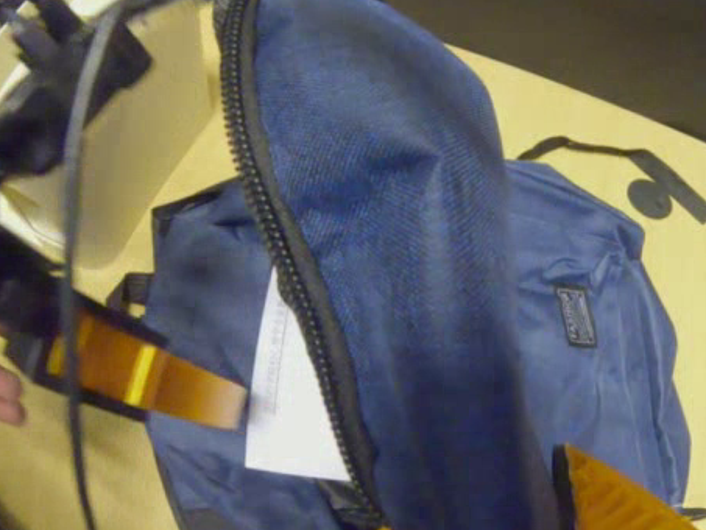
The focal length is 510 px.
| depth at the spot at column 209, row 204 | 0.397 m |
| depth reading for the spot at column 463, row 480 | 0.073 m |
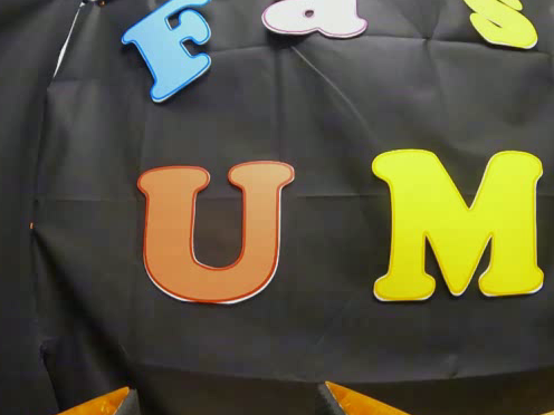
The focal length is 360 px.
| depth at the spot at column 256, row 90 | 0.692 m |
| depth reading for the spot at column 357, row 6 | 0.699 m |
